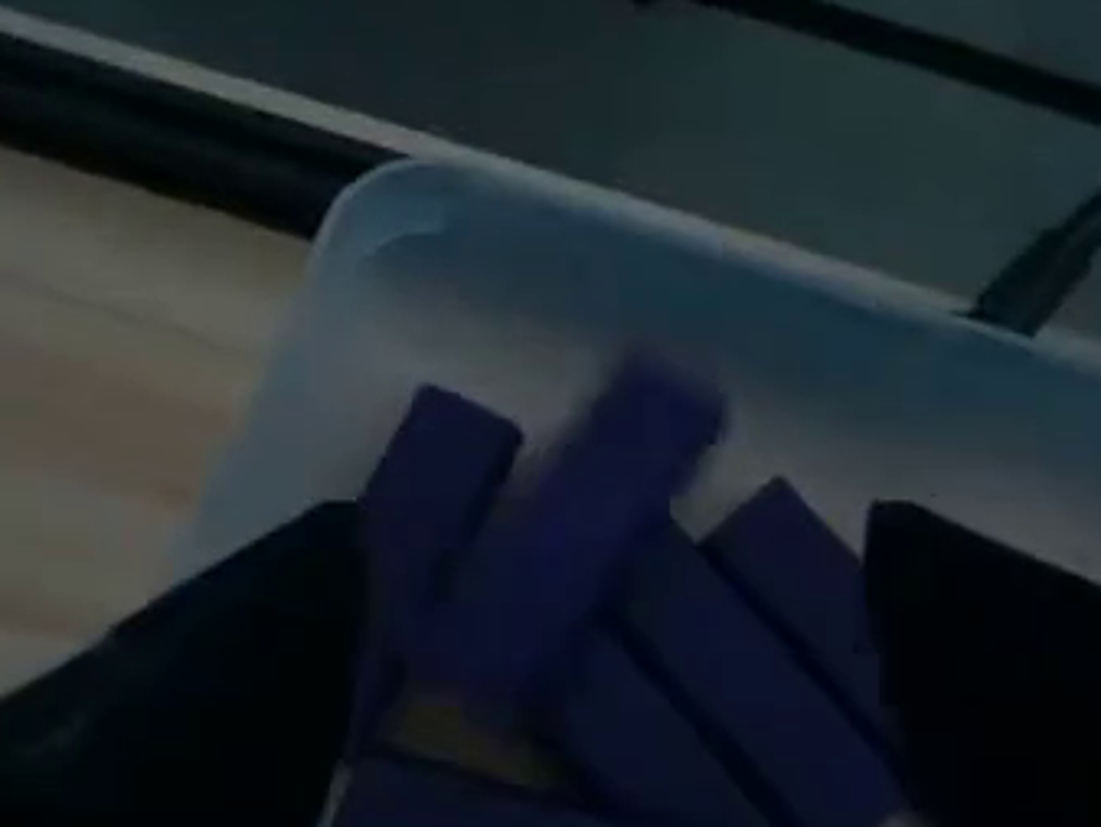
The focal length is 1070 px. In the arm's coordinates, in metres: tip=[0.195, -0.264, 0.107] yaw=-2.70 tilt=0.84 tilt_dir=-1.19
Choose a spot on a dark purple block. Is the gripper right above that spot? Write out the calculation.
Dark purple block: pixel (537, 576)
Where the gripper would land: (552, 684)
Error right in the image ~ -0.003 m
Error up in the image ~ 0.017 m
Image right, in the arm's axes = (cos(yaw), sin(yaw)) = (cos(-2.70), sin(-2.70)) = (-0.904, -0.427)
Image up, in the arm's axes = (-sin(yaw), cos(yaw)) = (0.427, -0.904)
Move = error right * image right + error up * image up = -0.003 * (-0.904, -0.427) + 0.017 * (0.427, -0.904) = (0.010, -0.014) m
Target = tip + move = (0.195, -0.264) + (0.010, -0.014) = (0.205, -0.278) m
Distance to move = sqrt(0.010**2 + (-0.014)**2) = 0.017 m
Lined up (within 0.02 m)? 0.017 < 0.02, so yes
